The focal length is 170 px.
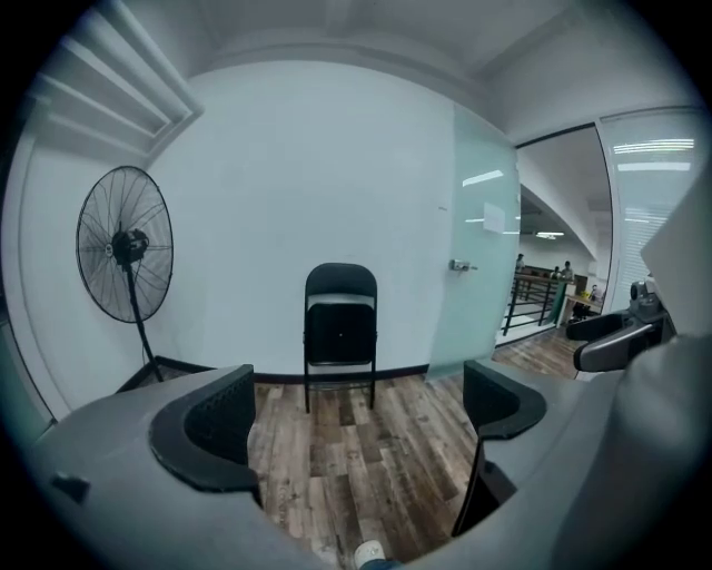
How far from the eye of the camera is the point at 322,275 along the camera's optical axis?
98.2 cm

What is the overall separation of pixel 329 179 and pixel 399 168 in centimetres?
47.5

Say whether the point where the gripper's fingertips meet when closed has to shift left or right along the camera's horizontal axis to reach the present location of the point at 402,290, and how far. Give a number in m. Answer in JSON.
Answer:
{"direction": "right", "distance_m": 0.288}

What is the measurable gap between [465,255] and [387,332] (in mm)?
829

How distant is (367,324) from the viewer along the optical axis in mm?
1029

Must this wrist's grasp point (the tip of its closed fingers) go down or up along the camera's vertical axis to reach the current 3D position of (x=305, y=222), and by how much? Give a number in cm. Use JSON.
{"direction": "up", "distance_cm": 42.5}

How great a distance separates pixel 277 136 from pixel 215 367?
5.601 feet

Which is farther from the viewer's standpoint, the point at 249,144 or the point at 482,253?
the point at 482,253

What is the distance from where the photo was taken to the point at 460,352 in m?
1.32

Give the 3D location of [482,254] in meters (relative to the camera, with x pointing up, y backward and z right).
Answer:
(0.242, -1.174, 0.983)

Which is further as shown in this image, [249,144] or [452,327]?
[452,327]

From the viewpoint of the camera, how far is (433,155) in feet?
3.29

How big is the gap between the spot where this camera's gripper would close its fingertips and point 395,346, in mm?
1258

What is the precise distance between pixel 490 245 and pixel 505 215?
368 mm

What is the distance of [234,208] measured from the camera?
0.83 m

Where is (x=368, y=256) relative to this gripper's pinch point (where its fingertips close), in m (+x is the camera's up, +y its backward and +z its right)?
(0.232, -0.956, 0.048)

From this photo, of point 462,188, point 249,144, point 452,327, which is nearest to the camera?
point 249,144

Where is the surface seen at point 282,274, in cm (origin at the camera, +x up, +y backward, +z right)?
(6.1, -97.8, -47.9)

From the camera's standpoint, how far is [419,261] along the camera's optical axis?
3.763 feet

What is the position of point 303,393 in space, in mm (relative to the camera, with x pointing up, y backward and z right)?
(-797, -1069, -415)

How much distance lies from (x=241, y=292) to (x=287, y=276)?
1.065 ft

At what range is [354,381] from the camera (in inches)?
48.84

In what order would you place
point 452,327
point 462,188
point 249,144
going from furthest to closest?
point 452,327, point 462,188, point 249,144

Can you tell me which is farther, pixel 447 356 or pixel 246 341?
pixel 447 356

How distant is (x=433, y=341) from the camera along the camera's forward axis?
1.33 m

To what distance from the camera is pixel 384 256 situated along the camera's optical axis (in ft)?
3.57

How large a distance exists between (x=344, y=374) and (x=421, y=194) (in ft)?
4.75
